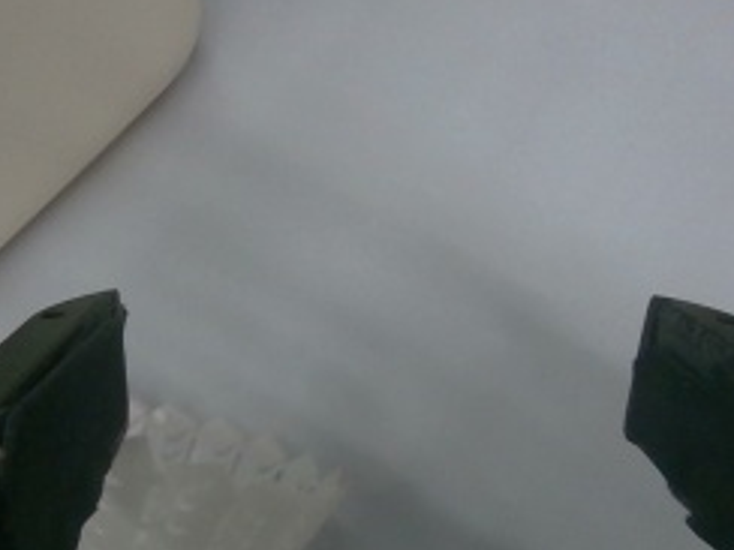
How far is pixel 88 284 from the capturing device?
0.173 meters

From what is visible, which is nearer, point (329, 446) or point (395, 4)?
point (329, 446)

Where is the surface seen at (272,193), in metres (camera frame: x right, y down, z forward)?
(-0.028, -0.023, 0.188)

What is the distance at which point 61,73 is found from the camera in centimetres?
15.3

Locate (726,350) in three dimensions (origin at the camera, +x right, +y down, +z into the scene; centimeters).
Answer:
(4.3, 0.9, 8.2)

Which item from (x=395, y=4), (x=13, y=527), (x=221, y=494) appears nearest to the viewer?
(x=13, y=527)

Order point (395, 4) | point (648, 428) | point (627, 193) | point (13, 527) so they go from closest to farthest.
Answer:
point (13, 527) < point (648, 428) < point (627, 193) < point (395, 4)

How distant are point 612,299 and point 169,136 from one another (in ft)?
0.441

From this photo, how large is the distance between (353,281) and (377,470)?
0.050 metres

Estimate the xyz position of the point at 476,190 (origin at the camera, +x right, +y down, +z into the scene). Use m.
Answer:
(0.031, -0.024, 0.190)

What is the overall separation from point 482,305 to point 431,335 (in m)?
0.016

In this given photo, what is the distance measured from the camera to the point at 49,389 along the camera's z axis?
0.067 m

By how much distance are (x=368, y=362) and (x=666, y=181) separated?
0.331 feet

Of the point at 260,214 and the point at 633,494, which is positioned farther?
the point at 260,214

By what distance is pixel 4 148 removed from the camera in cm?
14.9

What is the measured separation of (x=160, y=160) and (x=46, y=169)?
36 mm

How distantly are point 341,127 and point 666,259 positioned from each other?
3.86 inches

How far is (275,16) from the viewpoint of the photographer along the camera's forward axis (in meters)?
0.221

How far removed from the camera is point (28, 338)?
74 mm

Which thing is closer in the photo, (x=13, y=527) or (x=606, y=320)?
(x=13, y=527)

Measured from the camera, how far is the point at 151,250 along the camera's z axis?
178 millimetres

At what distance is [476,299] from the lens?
0.174 metres

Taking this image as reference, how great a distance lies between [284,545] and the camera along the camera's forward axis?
143 millimetres
